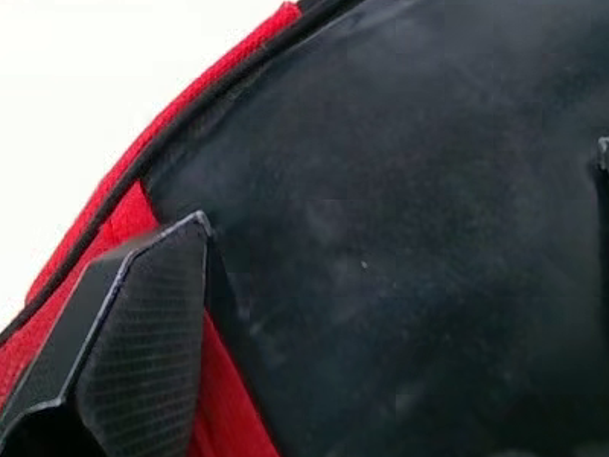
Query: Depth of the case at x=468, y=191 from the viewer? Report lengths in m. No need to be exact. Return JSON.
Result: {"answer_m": 0.10}
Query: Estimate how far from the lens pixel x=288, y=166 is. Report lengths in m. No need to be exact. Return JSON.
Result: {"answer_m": 0.10}
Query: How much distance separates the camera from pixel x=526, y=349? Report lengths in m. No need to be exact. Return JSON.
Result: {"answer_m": 0.09}
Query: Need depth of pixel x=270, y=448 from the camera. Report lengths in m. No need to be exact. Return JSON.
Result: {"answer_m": 0.09}
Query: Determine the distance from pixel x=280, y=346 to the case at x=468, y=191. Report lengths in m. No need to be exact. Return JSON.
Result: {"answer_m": 0.04}
